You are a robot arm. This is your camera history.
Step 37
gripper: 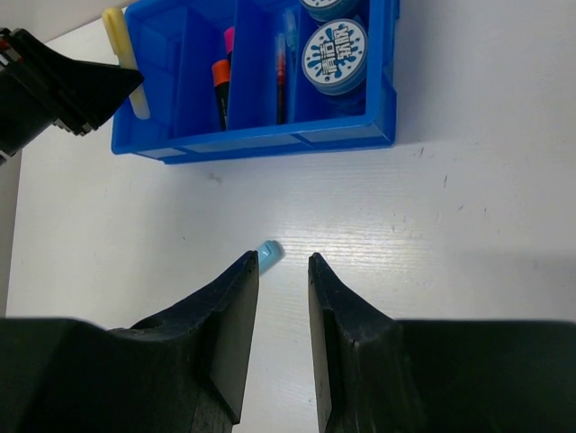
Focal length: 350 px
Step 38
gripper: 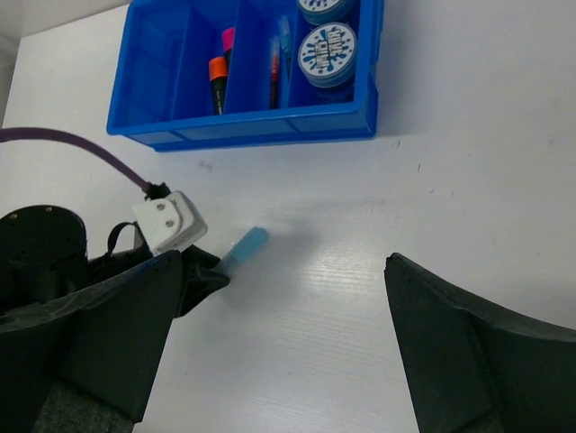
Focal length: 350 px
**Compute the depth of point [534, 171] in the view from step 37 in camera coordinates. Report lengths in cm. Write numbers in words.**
thirty centimetres

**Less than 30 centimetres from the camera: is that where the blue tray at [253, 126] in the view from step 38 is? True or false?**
false

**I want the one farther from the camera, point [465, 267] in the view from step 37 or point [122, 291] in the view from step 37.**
point [122, 291] in the view from step 37

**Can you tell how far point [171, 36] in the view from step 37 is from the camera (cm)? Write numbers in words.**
fifty centimetres

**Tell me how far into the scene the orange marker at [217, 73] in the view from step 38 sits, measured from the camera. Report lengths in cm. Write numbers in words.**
forty-eight centimetres

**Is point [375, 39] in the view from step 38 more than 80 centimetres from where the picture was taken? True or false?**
false

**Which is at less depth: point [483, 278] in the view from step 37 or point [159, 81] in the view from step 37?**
point [483, 278] in the view from step 37

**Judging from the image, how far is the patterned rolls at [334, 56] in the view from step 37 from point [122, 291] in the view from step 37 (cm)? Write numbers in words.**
forty-six centimetres

